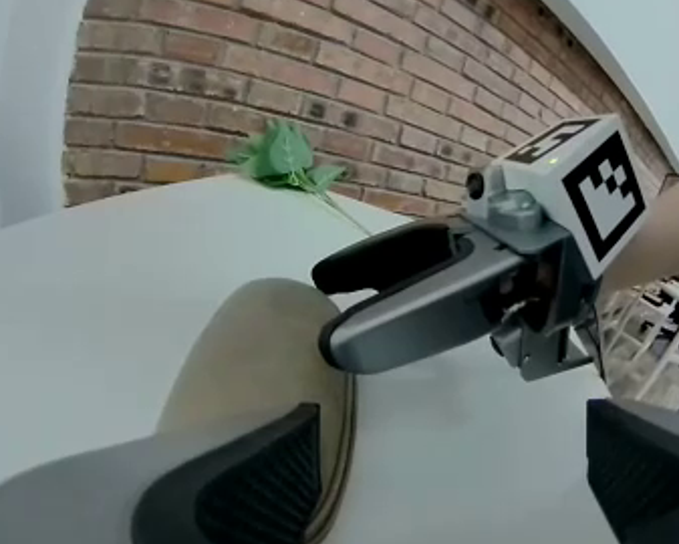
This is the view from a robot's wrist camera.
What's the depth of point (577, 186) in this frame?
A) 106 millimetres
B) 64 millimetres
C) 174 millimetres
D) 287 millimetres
A
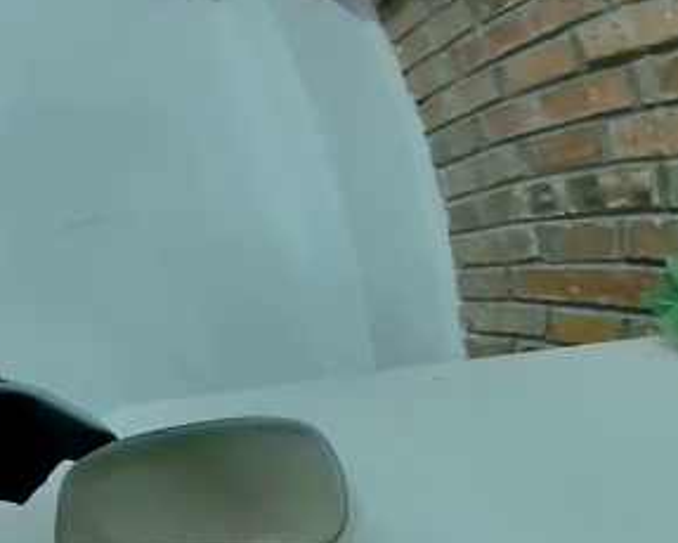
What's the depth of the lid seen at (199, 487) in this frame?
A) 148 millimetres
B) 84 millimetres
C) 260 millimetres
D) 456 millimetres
A
